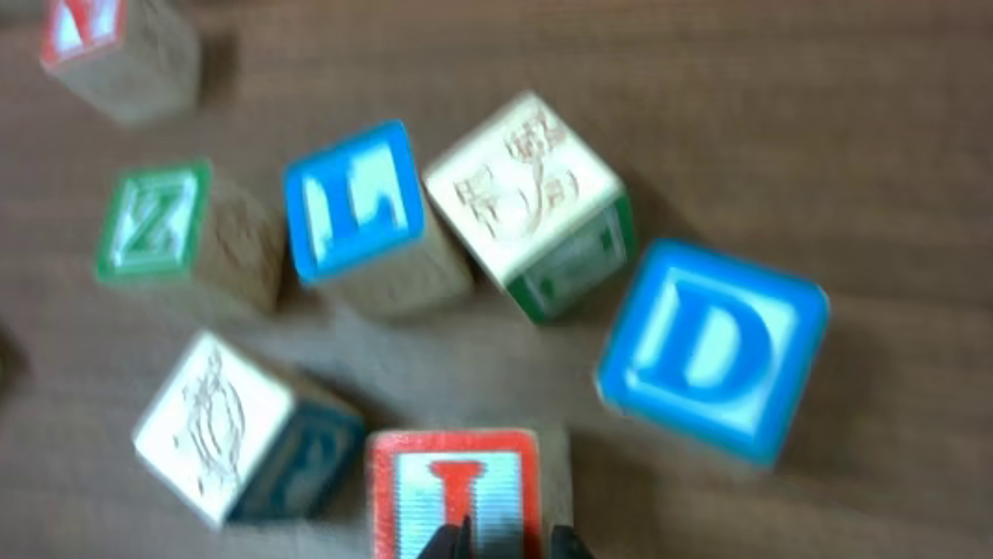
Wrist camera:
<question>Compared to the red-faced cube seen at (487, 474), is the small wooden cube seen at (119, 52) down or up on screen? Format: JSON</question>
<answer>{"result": "up"}</answer>
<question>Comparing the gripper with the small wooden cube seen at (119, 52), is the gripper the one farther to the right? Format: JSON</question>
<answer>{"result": true}</answer>
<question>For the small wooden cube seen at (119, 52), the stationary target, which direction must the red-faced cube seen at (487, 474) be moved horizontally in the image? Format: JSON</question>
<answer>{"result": "left"}</answer>
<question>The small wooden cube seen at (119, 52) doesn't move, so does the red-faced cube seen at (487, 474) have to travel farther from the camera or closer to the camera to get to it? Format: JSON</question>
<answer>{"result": "farther"}</answer>
